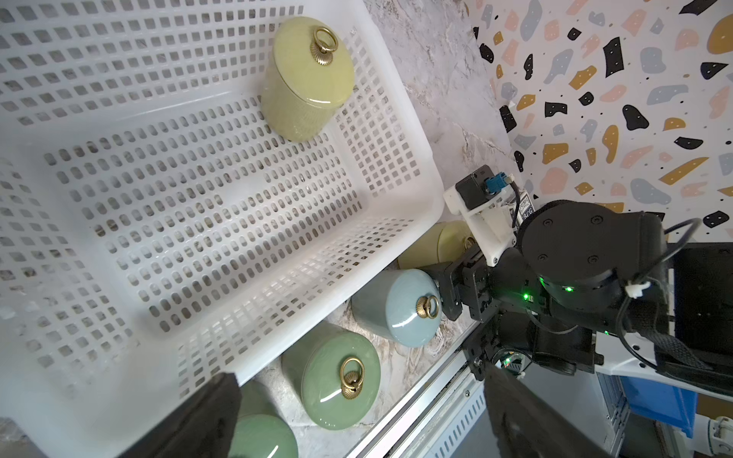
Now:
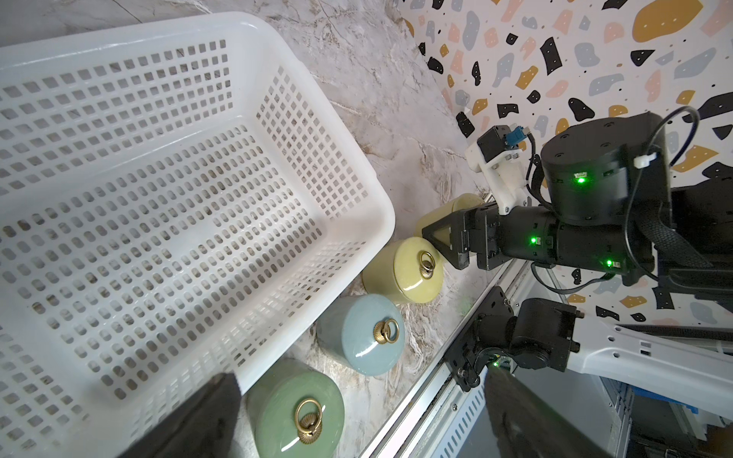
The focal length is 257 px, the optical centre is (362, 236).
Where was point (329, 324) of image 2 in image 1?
[366, 294]
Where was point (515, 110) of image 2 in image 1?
[564, 110]
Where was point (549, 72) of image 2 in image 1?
[608, 74]
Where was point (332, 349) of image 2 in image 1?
[366, 318]
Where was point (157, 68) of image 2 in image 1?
[240, 6]
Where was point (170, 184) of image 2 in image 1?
[228, 132]
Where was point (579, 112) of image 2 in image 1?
[632, 121]
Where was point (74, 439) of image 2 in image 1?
[124, 361]
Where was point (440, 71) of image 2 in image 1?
[490, 60]
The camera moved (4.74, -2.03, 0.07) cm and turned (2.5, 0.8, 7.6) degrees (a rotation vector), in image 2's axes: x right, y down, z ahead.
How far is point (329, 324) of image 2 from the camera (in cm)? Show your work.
Match in image 1: (366, 294)
Lens distortion: small
Without the rotation = (366, 294) rotated by (-2.5, -0.8, -7.6) degrees = (371, 305)
Shift in x = 371 − 329 = 42 px
Pixels from centre = 371 − 362 = 9 px
Depth = (focal length × move right − pixels from centre × move ahead) ÷ shift = (257 × 4.74 − 9 × 0.07) ÷ 42 = (1218.18 − 0.63) ÷ 42 = 1217.55 ÷ 42 = 29.0 cm
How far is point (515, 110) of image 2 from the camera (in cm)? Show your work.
Match in image 1: (564, 110)
Lens distortion: small
Without the rotation = (564, 110) rotated by (-2.5, -0.8, -7.6) degrees = (537, 100)
Shift in x = 537 − 515 = 22 px
Pixels from centre = 537 − 362 = 175 px
Depth = (focal length × move right − pixels from centre × move ahead) ÷ shift = (257 × 4.74 − 175 × 0.07) ÷ 22 = (1218.18 − 12.25) ÷ 22 = 1205.93 ÷ 22 = 54.8 cm
